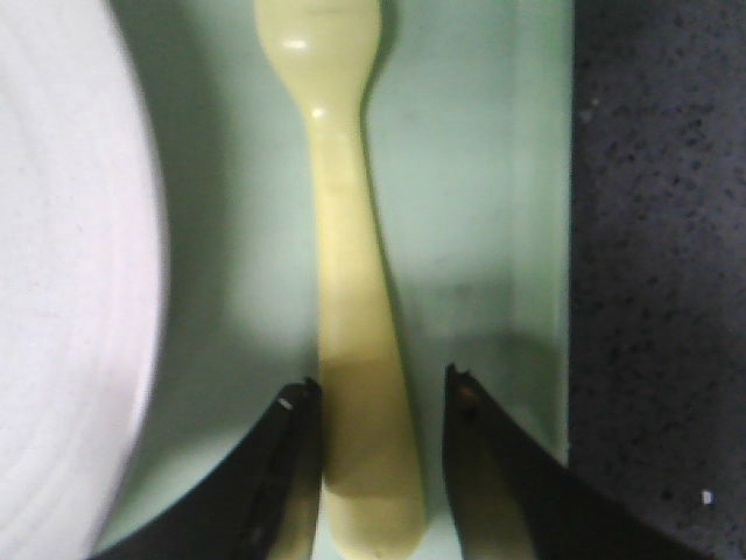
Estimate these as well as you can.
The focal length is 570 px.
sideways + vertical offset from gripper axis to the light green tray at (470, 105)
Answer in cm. It's 1.9 centimetres right and 6.0 centimetres up in the gripper's frame.
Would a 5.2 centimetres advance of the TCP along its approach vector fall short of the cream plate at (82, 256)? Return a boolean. False
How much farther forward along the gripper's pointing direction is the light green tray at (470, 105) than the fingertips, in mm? Still 31 millimetres.
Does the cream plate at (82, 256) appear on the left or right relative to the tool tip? Left, I think.
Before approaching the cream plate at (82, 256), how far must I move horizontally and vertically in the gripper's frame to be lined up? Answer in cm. To center the cream plate at (82, 256) on the tool axis, the gripper moves 6.7 centimetres left and 2.8 centimetres up.
